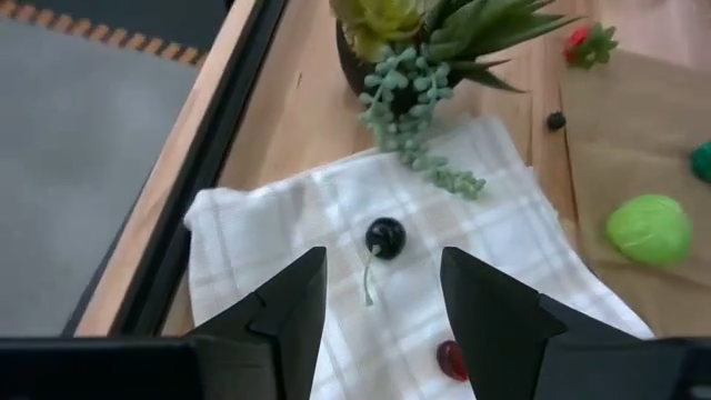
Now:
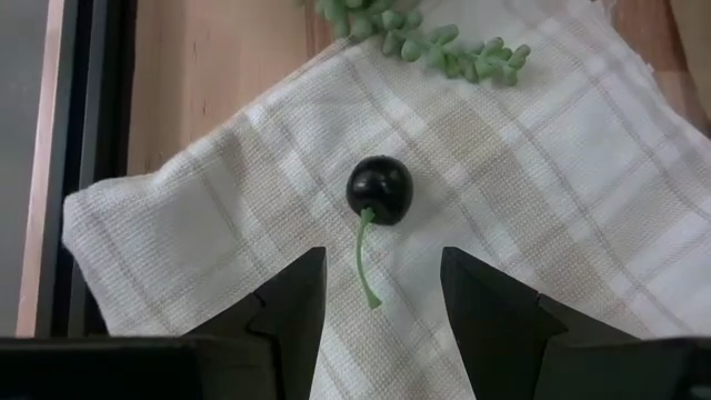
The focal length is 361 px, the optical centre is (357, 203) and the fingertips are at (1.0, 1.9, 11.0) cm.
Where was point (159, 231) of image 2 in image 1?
[247, 226]
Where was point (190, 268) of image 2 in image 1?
[256, 255]
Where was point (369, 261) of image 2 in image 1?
[369, 280]
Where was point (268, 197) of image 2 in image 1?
[314, 227]
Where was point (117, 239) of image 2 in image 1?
[223, 224]
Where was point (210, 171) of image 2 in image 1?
[284, 201]
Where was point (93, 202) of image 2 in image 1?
[217, 198]
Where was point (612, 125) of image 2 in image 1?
[528, 237]
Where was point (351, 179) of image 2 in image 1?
[371, 226]
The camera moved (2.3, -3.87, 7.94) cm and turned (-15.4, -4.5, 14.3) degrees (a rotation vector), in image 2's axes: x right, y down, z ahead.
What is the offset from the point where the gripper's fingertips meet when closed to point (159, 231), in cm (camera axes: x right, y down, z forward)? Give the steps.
In image 1: (247, 226)
Lens distortion: small
Without the rotation = (247, 226) rotated by (15.4, 4.5, -14.3) degrees = (273, 152)
Shift in x = 273 − 159 = 114 px
Pixels from centre = 273 − 357 = -84 px
Depth = (focal length × move right − pixels from centre × move ahead) / shift = (361 × 2.3 − (-84) × 7.94) / 114 = (830.3 − (-666.96)) / 114 = 1497.26 / 114 = 13.1 cm
Right of the camera = (x − centre x) × depth / focal length = (159 − 357) × 13.1 / 361 = -7.2 cm
Down from the camera = (y − centre y) × depth / focal length = (231 − 203) × 13.1 / 361 = 1.0 cm
Offset = (right, down, depth) − fingertips = (-7.2, 1.0, 13.1) − (1.0, 1.9, 11.0) = (-8.2, -0.9, 2.1) cm
Between the fingers? no
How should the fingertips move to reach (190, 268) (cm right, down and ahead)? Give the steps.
In image 1: (256, 255)
Lens distortion: small
Without the rotation = (256, 255) rotated by (15.4, 4.5, -14.3) degrees = (290, 178)
Shift in x = 290 − 190 = 100 px
Pixels from centre = 290 − 357 = -67 px
Depth = (focal length × move right − pixels from centre × move ahead) / shift = (361 × 2.3 − (-67) × 7.94) / 100 = (830.3 − (-531.98)) / 100 = 1362.28 / 100 = 13.6 cm
Right of the camera = (x − centre x) × depth / focal length = (190 − 357) × 13.6 / 361 = -6.3 cm
Down from the camera = (y − centre y) × depth / focal length = (268 − 203) × 13.6 / 361 = 2.4 cm
Offset = (right, down, depth) − fingertips = (-6.3, 2.4, 13.6) − (1.0, 1.9, 11.0) = (-7.3, 0.5, 2.6) cm
Between the fingers? no
